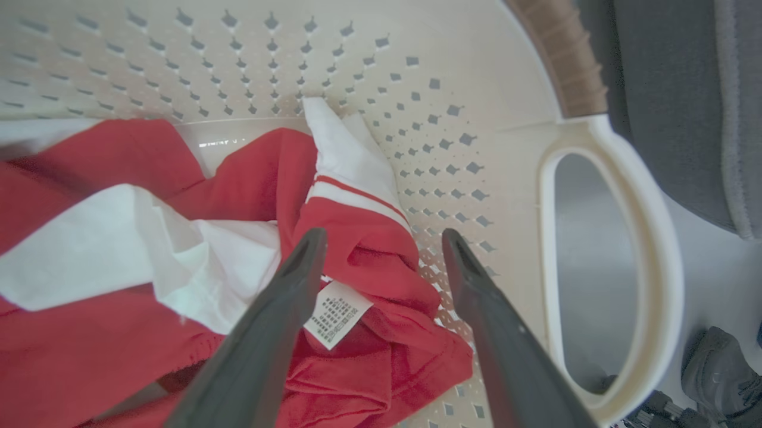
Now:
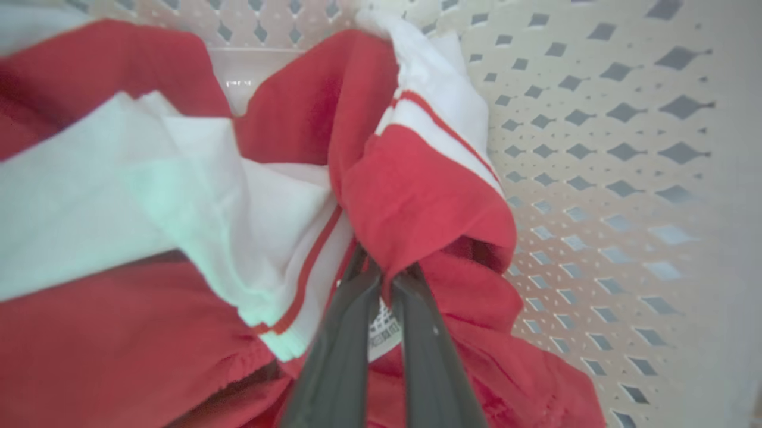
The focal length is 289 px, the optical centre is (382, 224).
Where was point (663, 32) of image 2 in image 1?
[441, 94]
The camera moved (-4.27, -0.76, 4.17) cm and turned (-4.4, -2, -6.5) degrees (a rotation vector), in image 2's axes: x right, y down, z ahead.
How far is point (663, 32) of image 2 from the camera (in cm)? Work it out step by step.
In image 1: (441, 94)
Lens distortion: too large to triangulate
Depth ≈ 7.5 cm
